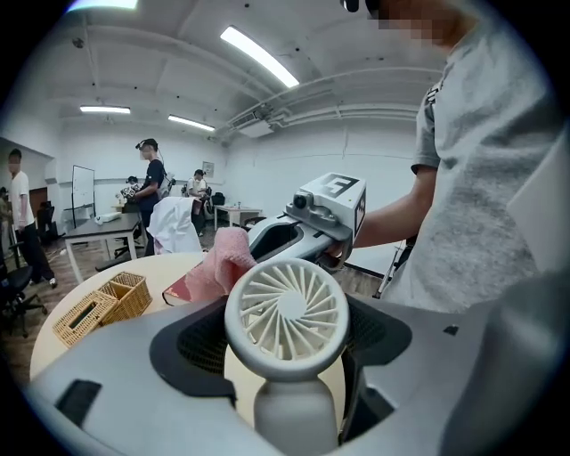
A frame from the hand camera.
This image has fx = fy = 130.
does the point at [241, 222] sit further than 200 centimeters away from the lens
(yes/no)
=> Yes.
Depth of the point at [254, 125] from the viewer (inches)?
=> 112.2 inches.
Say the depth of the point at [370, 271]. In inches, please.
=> 88.9 inches.
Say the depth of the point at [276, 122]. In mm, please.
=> 2609 millimeters.
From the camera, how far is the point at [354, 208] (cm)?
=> 13.8 centimeters.
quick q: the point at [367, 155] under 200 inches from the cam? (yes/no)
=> Yes.
